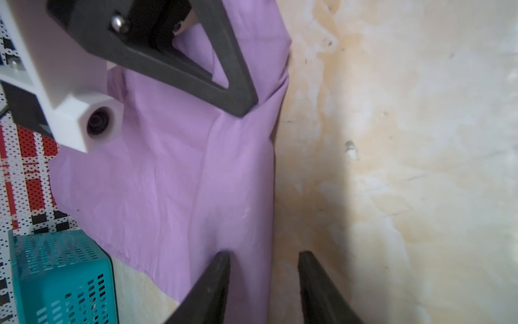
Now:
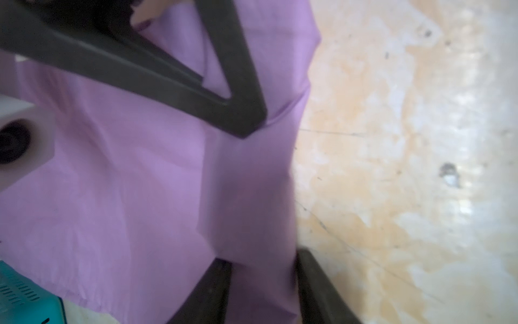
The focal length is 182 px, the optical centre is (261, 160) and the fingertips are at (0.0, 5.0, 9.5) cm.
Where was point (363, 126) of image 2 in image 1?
[294, 115]
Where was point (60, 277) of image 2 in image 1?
[113, 239]
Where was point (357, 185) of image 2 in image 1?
[292, 161]
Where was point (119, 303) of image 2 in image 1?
[150, 262]
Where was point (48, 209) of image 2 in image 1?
[106, 186]
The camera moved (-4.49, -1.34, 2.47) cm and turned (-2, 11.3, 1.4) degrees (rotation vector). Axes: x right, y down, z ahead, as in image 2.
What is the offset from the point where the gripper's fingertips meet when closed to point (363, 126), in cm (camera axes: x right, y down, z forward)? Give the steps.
Match in image 1: (294, 115)
Lens distortion: small
Corrected for the turn = (294, 115) rotated by (2, -11.3, -1.4) degrees = (257, 109)
Parallax in x = 257 − 363 = -106 px
Pixels from centre = 257 − 261 = -4 px
Depth = (focal length × move right − pixels from centre × move ahead) ÷ parallax = (182 × (-4.49) − (-4) × 2.47) ÷ (-106) = (-817.18 − (-9.88)) ÷ (-106) = -807.3 ÷ (-106) = 7.6 cm
Right of the camera = (x − centre x) × depth ÷ focal length = (363 − 261) × 7.6 ÷ 182 = 4.3 cm
Down from the camera = (y − centre y) × depth ÷ focal length = (126 − 160) × 7.6 ÷ 182 = -1.4 cm
Offset = (right, down, depth) − fingertips = (4.3, -1.4, 7.6) − (0.0, 5.0, 9.5) = (4.3, -6.4, -1.9) cm
Is that point where the fingertips would close? no
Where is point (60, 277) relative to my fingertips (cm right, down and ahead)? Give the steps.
Match in image 1: (113, 239)
Lens distortion: small
Corrected for the turn = (113, 239) rotated by (2, -11.3, -1.4) degrees = (47, 252)
Parallax in y = 252 − 277 = -25 px
Pixels from centre = 252 − 160 = 92 px
Depth = (focal length × move down − pixels from centre × move ahead) ÷ parallax = (182 × (-1.34) − 92 × 2.47) ÷ (-25) = (-243.88 − 227.24) ÷ (-25) = -471.12 ÷ (-25) = 18.8 cm
Right of the camera ≈ -20.9 cm
Down from the camera ≈ 11.4 cm
Offset = (right, down, depth) − fingertips = (-20.9, 11.4, 18.8) − (0.0, 5.0, 9.5) = (-20.9, 6.4, 9.3) cm
Is that point where the fingertips would close? no
